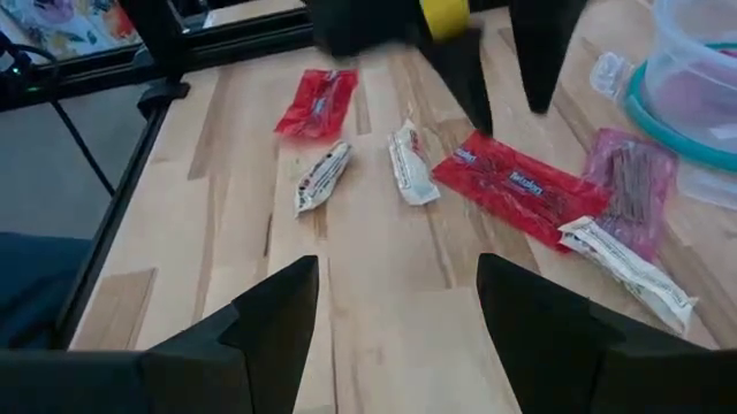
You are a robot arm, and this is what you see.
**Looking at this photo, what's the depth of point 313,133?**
344 mm.

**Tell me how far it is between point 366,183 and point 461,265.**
103 mm.

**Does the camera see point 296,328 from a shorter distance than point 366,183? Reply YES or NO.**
YES.

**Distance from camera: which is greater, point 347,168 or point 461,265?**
Point 347,168.

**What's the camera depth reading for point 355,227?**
274 mm.

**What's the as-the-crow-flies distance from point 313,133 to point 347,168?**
56 mm.

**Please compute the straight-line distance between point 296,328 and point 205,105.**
398 mm.

